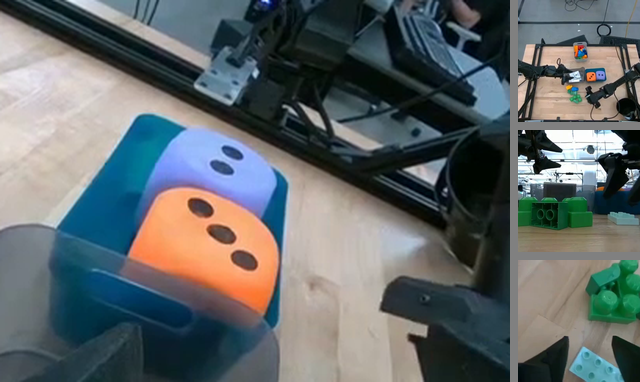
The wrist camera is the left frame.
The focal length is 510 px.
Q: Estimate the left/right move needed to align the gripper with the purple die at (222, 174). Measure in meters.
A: 0.018 to the left
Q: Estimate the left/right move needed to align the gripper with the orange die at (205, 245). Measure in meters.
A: 0.026 to the left
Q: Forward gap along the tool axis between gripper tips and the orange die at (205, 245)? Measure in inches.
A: 6.3
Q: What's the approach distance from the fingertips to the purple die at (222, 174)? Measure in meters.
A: 0.234
